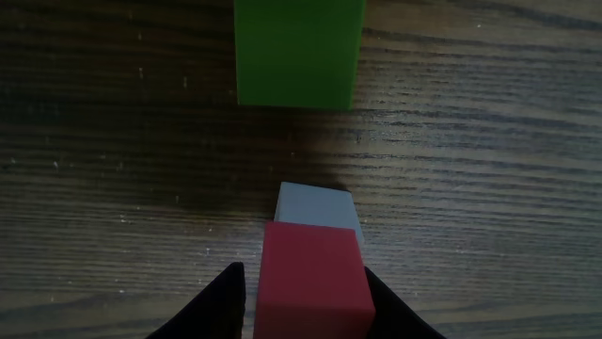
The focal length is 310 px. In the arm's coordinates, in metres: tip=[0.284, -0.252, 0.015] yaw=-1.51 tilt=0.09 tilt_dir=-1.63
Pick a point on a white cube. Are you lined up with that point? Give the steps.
White cube: at (319, 207)
Spot straight below the gripper: (293, 230)
Error right in the image ≈ 0.009 m
Error up in the image ≈ 0.018 m
Image right, in the arm's axes = (cos(yaw), sin(yaw)) = (cos(-1.51), sin(-1.51)) = (0.061, -0.998)
Image up, in the arm's axes = (-sin(yaw), cos(yaw)) = (0.998, 0.061)
Move = error right × image right + error up × image up = 0.009 × (0.061, -0.998) + 0.018 × (0.998, 0.061) = (0.019, -0.008) m
Goal = tip + move = (0.284, -0.252) + (0.019, -0.008) = (0.303, -0.260) m
Length of the move = √(0.019² + (-0.008)²) = 0.021 m
Lined up (within 0.02 m)? 0.021 ≥ 0.02, so no
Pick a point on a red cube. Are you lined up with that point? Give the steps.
Red cube: at (310, 286)
Spot straight below the gripper: (293, 230)
Error right in the image ≈ 0.003 m
Error up in the image ≈ 0.022 m (measured parallel to the ground, though from here the point appears below the landing spot)
Image right, in the arm's axes = (cos(yaw), sin(yaw)) = (cos(-1.51), sin(-1.51)) = (0.061, -0.998)
Image up, in the arm's axes = (-sin(yaw), cos(yaw)) = (0.998, 0.061)
Move = error right × image right + error up × image up = 0.003 × (0.061, -0.998) + 0.022 × (0.998, 0.061) = (0.022, -0.002) m
Goal = tip + move = (0.284, -0.252) + (0.022, -0.002) = (0.306, -0.254) m
Length of the move = √(0.022² + (-0.002)²) = 0.022 m
Lined up (within 0.02 m)? 0.022 ≥ 0.02, so no
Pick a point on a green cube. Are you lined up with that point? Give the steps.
Green cube: at (298, 51)
Spot straight below the gripper: (293, 230)
Error right in the image ≈ 0.002 m
Error up in the image ≈ 0.069 m
Image right, in the arm's axes = (cos(yaw), sin(yaw)) = (cos(-1.51), sin(-1.51)) = (0.061, -0.998)
Image up, in the arm's axes = (-sin(yaw), cos(yaw)) = (0.998, 0.061)
Move = error right × image right + error up × image up = 0.002 × (0.061, -0.998) + 0.069 × (0.998, 0.061) = (0.069, 0.002) m
Goal = tip + move = (0.284, -0.252) + (0.069, 0.002) = (0.353, -0.250) m
Length of the move = √(0.069² + 0.002²) = 0.069 m
Lined up (within 0.02 m)? 0.069 ≥ 0.02, so no
